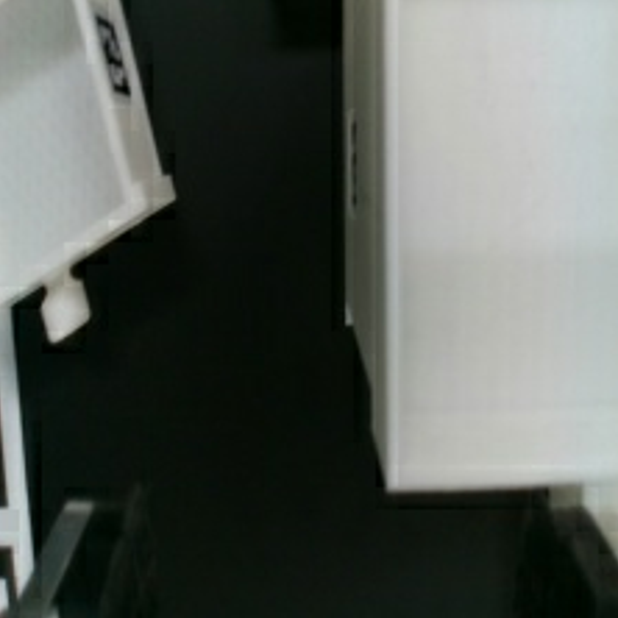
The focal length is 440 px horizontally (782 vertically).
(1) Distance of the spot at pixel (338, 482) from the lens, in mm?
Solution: about 251 millimeters
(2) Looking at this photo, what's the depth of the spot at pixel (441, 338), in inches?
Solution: about 5.4 inches
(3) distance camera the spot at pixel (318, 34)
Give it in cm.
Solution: about 22.5 centimeters
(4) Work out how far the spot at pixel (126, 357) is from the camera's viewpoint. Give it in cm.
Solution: about 24.2 centimeters
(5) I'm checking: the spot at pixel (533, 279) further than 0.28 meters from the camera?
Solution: no
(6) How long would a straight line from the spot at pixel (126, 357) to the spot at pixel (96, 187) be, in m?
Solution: about 0.053 meters
